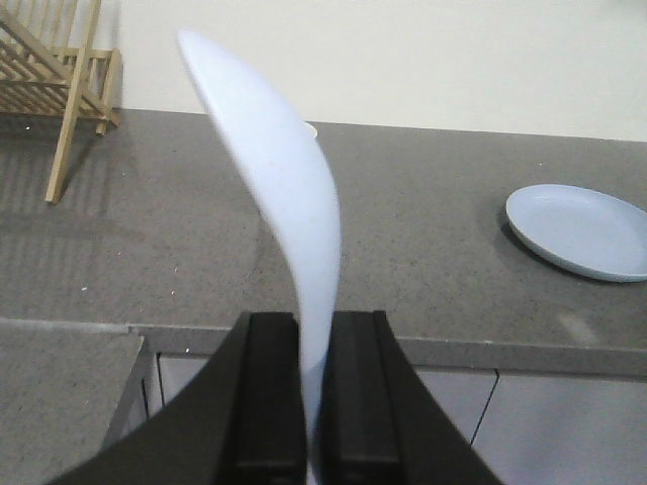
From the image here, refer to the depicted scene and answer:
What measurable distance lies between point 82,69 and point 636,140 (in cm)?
109.1

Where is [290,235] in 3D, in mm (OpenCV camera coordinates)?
(-4, 3, 101)

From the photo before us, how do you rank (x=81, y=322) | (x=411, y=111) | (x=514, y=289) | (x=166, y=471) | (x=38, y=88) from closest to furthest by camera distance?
(x=166, y=471), (x=81, y=322), (x=514, y=289), (x=38, y=88), (x=411, y=111)

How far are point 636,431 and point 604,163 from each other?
51.9 centimetres

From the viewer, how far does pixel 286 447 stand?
0.258 ft

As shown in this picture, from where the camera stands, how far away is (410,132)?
3.382 feet

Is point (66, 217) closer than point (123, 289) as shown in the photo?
No

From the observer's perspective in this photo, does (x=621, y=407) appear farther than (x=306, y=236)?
Yes

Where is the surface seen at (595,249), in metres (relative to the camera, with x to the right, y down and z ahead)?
(0.398, 0.038, 0.704)

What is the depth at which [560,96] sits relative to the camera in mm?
1023

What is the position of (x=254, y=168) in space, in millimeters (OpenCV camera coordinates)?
(-11, -10, 96)

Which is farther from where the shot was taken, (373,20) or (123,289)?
(373,20)

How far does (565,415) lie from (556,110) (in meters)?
0.655

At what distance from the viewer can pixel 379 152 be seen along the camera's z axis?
942 mm

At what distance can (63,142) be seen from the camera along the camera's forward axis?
2.382ft

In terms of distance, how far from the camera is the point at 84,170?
0.801 metres

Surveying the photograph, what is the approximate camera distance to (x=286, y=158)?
0.326ft

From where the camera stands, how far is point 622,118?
3.441ft

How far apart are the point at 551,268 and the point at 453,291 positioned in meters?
0.156

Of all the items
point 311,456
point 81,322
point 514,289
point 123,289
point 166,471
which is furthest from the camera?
point 514,289

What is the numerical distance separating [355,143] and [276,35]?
25.7 centimetres

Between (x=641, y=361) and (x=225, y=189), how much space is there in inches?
23.31

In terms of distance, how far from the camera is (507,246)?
709 mm
